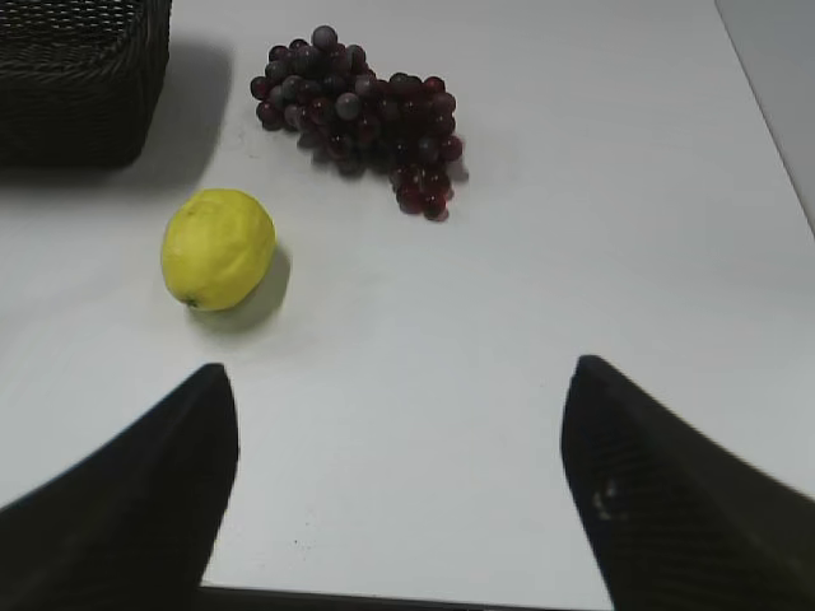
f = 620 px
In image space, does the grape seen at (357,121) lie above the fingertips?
Yes.

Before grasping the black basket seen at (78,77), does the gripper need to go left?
yes

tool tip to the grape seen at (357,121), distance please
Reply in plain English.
0.371 meters.

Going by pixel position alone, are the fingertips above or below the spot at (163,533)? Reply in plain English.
In the image, the fingertips are above the spot at (163,533).

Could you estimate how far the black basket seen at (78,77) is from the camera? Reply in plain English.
0.406 meters, roughly.

